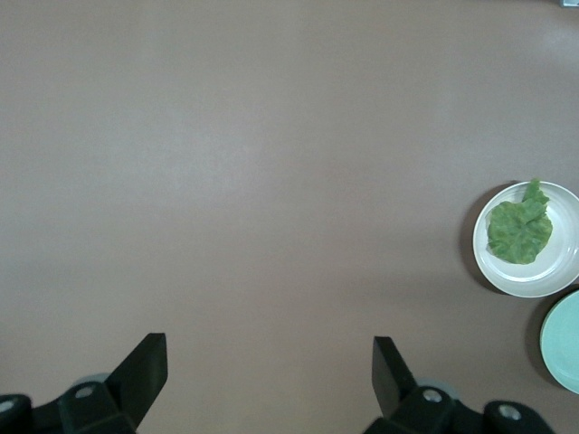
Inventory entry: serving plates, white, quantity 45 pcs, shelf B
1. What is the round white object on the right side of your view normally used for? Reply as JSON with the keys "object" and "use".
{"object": "white plate or shallow bowl", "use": "holding or serving food"}
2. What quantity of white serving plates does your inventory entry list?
45 pcs
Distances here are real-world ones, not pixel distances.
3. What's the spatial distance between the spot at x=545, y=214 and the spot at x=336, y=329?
about 41.1 centimeters
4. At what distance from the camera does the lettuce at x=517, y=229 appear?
about 59.4 centimeters
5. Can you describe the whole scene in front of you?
I'm looking at a mostly empty, smooth greyish-beige surface. On the right there is a white dish holding a green leaf, with a pale turquoise dish below it that is partly cut off by the frame. Two black gripper fingers reach in from the bottom edge.
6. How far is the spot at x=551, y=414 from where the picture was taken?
about 63.1 centimeters
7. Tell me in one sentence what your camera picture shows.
The picture shows a plain greyish-beige surface with a green leaf on a white dish at the right, part of a pale turquoise dish below it, and black gripper fingers at the bottom edge.
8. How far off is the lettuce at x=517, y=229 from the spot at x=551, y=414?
about 34.9 centimeters
